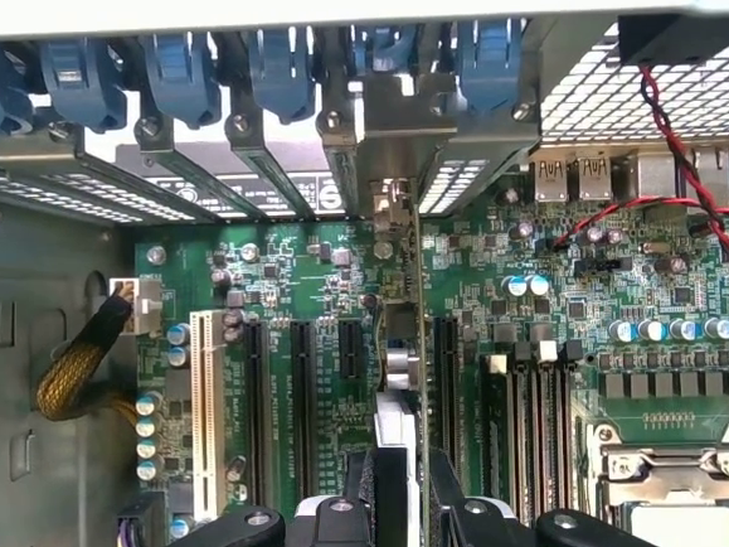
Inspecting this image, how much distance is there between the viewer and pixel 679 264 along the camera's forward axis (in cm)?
20.4

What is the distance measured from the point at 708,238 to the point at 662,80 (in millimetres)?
119

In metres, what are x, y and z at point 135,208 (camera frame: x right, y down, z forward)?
(-0.082, -0.023, 0.176)

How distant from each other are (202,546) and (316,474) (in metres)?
0.130

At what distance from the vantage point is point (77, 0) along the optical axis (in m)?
0.067

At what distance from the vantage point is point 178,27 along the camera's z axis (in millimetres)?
68

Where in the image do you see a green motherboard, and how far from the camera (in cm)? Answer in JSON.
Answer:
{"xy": [321, 274], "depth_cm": 21.8}

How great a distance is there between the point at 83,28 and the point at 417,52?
6.2 centimetres

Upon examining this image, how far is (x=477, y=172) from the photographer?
0.444 feet

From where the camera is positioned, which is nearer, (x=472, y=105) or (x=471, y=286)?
(x=472, y=105)

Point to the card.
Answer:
(401,356)

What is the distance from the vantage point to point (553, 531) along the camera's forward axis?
9.6 centimetres

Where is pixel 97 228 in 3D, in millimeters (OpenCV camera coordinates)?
(-111, -19, 203)

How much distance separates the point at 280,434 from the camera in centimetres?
21.5

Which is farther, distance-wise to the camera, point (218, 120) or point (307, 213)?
point (307, 213)

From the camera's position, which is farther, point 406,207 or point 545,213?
point 545,213

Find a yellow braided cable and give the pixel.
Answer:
(77, 368)

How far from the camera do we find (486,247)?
217 millimetres

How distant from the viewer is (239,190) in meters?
0.163
